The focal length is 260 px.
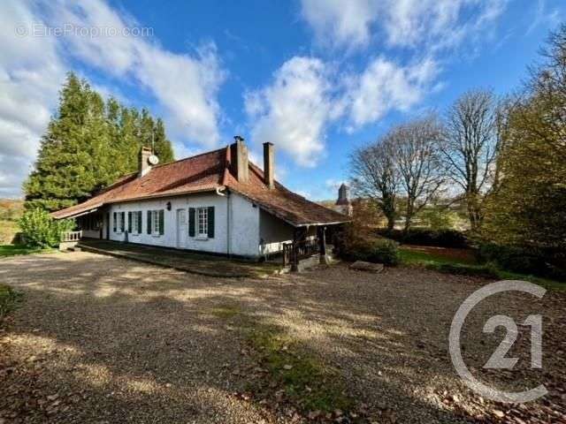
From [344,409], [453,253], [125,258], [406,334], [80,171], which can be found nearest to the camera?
[344,409]

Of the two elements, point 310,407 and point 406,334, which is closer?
point 310,407

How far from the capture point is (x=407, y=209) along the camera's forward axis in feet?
80.2

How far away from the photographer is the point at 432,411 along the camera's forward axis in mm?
2963

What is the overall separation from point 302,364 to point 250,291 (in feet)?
12.7

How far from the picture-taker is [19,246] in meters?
17.4

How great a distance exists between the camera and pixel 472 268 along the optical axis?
10.6m

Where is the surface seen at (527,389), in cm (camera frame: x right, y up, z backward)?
(322, -233, -343)

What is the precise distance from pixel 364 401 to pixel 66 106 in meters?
31.6

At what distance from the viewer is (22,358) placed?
3939 mm

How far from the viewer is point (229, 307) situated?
610cm

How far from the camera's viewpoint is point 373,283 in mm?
8719

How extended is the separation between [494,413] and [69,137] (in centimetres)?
3109

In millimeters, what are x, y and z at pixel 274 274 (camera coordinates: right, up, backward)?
(-307, -2282, -9547)

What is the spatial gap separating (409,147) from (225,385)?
1001 inches

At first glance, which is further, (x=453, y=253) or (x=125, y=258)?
(x=453, y=253)

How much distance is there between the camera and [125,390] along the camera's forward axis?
322 cm

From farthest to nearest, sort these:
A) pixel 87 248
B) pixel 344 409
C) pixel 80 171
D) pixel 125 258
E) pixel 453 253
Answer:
pixel 80 171 > pixel 453 253 > pixel 87 248 > pixel 125 258 > pixel 344 409

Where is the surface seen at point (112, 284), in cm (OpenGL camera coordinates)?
(-517, -222, -793)

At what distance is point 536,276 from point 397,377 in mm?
11890

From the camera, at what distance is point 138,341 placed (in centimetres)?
448

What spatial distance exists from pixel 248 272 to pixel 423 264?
26.0 ft

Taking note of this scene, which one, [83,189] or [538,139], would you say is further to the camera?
[83,189]
